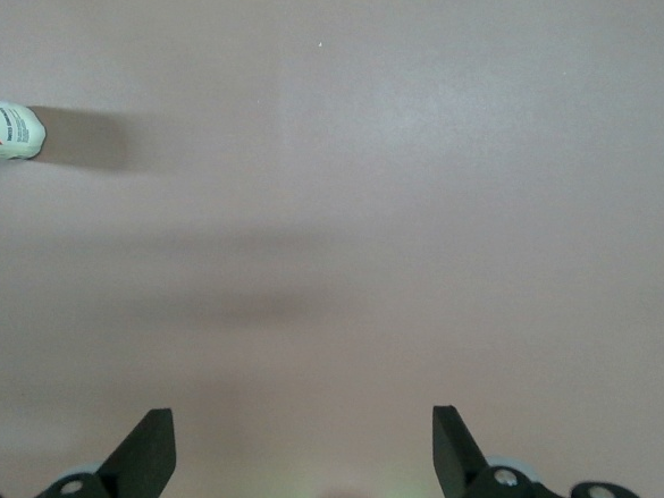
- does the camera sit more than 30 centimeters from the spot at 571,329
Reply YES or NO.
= YES
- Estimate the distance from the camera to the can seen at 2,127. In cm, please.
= 51.9
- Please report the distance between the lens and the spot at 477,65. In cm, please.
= 55.9
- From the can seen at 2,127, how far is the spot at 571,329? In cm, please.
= 78.3
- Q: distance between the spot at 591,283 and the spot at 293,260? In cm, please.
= 41.7
